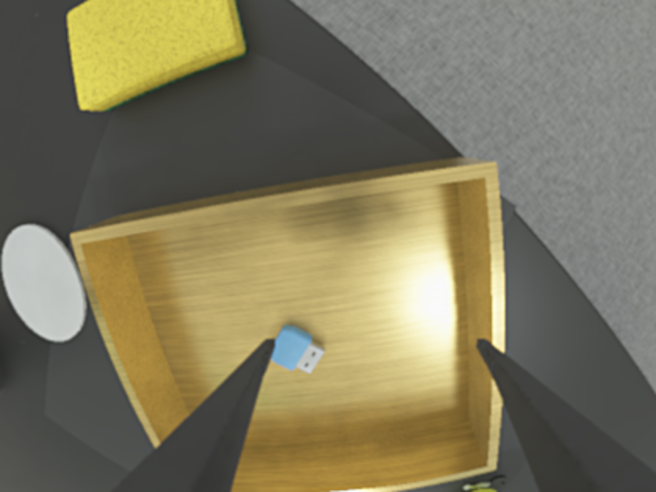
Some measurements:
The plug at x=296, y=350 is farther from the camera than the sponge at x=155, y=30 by 7.0 cm.
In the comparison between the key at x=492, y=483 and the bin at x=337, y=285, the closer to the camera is the bin.
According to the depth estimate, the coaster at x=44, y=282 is 25.8 cm from the camera.
